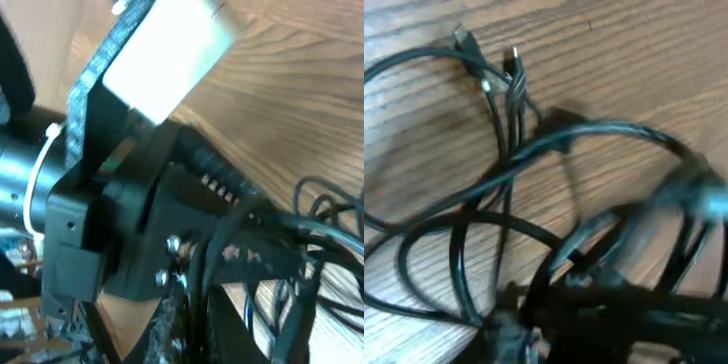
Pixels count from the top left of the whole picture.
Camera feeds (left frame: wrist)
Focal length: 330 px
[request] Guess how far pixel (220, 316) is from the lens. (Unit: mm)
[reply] Around 71 millimetres.
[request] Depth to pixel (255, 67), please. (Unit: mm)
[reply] It's roughly 334 millimetres from the lens.
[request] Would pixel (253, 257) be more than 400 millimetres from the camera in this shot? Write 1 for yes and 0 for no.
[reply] 0
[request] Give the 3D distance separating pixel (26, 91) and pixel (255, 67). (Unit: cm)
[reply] Looks like 24.9 centimetres.
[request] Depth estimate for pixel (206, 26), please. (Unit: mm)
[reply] 94 millimetres from the camera.
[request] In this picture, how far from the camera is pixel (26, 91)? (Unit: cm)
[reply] Approximately 14.6 centimetres.
